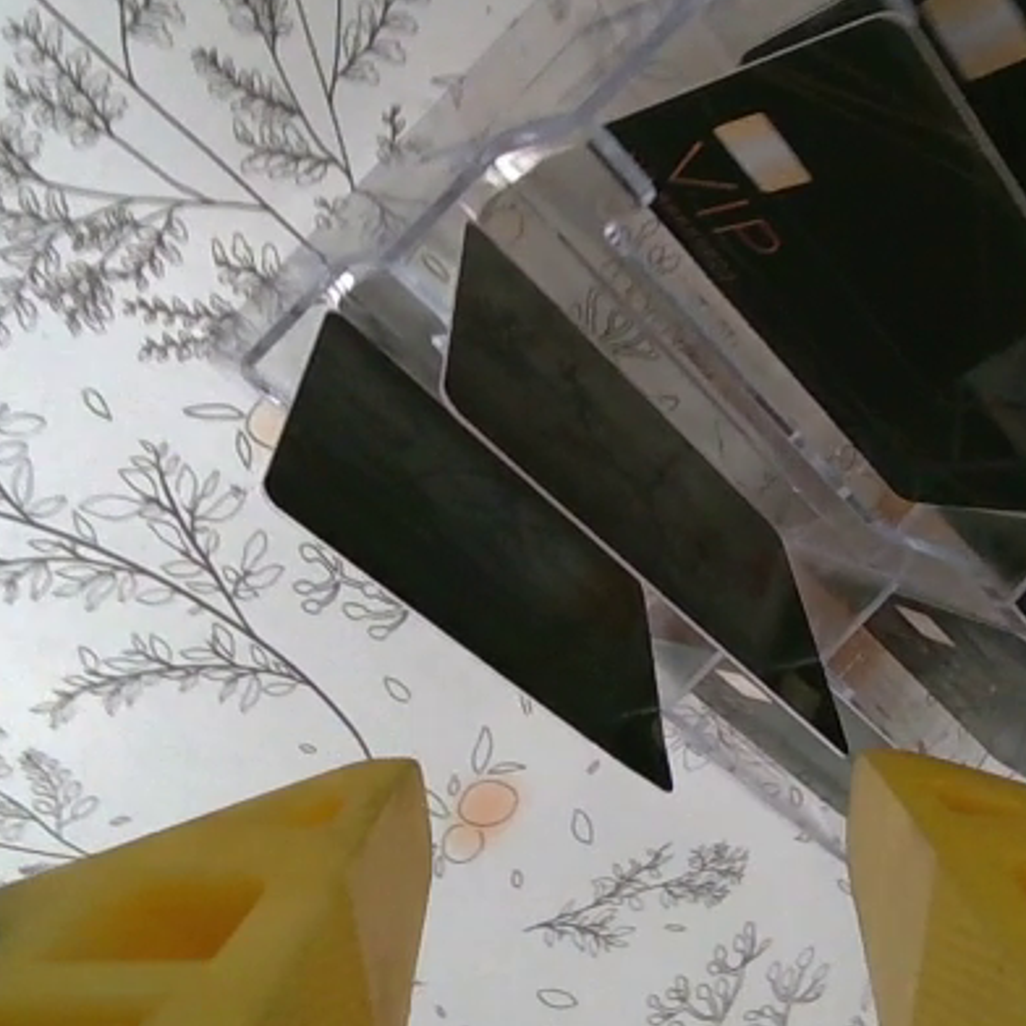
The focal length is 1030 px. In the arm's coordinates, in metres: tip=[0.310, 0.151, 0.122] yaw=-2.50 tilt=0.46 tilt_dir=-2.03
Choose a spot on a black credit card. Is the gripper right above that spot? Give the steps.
Black credit card: pixel (378, 472)
Spot straight below the gripper: (455, 559)
Offset right in the image ≈ -0.008 m
Offset up in the image ≈ 0.012 m
Image right, in the arm's axes = (cos(yaw), sin(yaw)) = (cos(-2.50), sin(-2.50)) = (-0.801, -0.598)
Image up, in the arm's axes = (-sin(yaw), cos(yaw)) = (0.598, -0.801)
Move = offset right × image right + offset up × image up = -0.008 × (-0.801, -0.598) + 0.012 × (0.598, -0.801) = (0.014, -0.005) m
New position = tip + move = (0.310, 0.151) + (0.014, -0.005) = (0.324, 0.146) m
Distance to move = √(0.014² + (-0.005)²) = 0.015 m
Lined up (within 0.02 m)? 0.015 < 0.02, so yes
